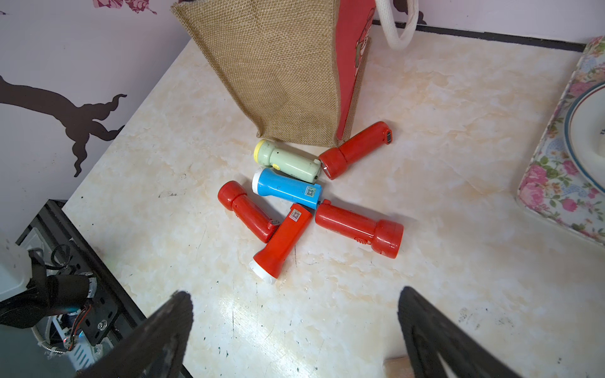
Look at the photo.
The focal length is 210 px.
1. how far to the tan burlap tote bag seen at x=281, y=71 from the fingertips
Around 25.5 cm.
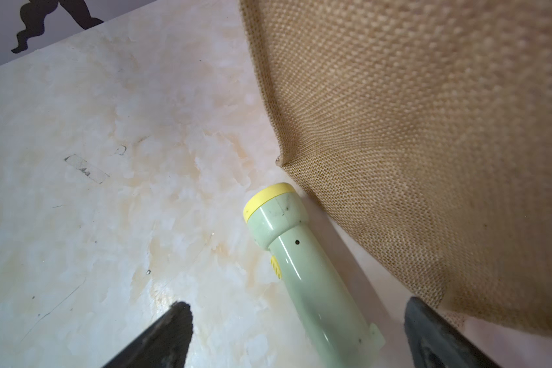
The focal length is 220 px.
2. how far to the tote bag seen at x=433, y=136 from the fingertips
Around 8.6 cm.
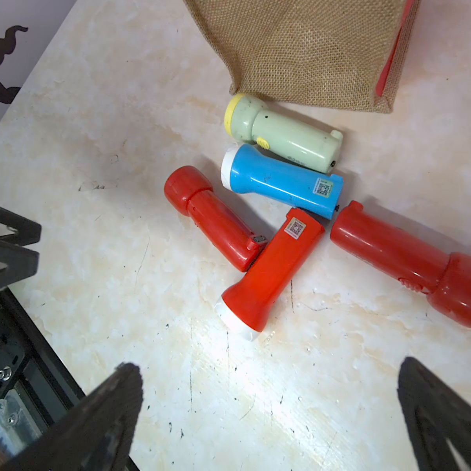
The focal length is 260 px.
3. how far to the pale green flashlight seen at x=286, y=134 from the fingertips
Around 21.2 cm.
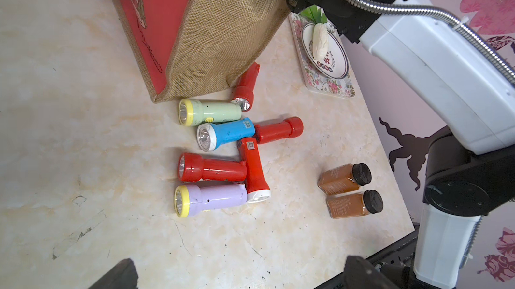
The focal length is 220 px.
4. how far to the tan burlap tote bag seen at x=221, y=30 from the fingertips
Around 30.2 cm.
